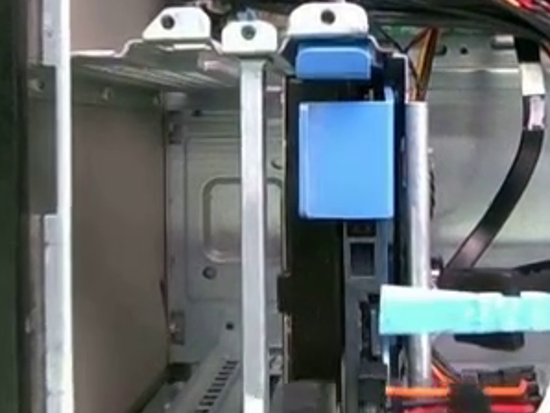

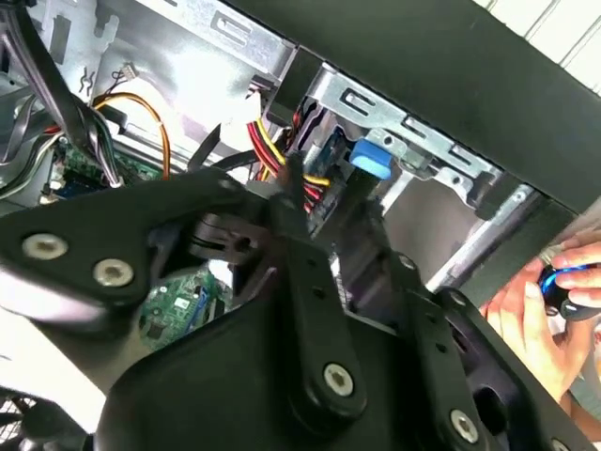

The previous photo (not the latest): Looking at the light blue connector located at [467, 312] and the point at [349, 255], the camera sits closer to the light blue connector located at [467, 312].
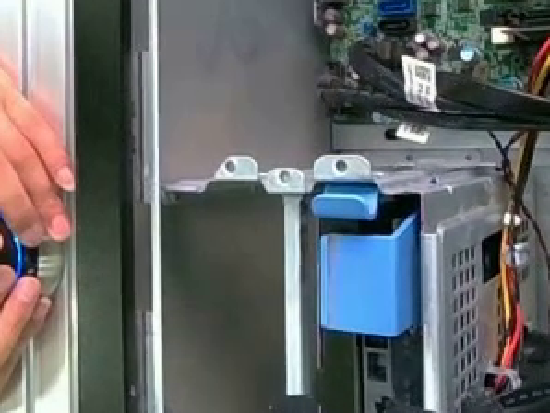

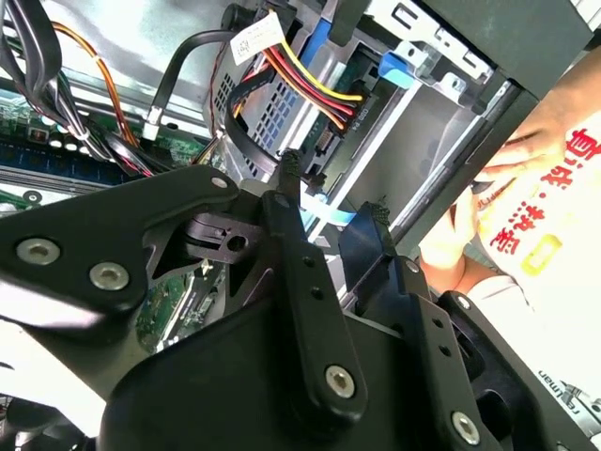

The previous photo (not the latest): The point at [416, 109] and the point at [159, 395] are 132 millimetres apart.
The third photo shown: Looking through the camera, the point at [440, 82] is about 248 millimetres away.
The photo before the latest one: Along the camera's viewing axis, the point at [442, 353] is 206 millimetres out.
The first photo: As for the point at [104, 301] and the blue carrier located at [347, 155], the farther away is the point at [104, 301].
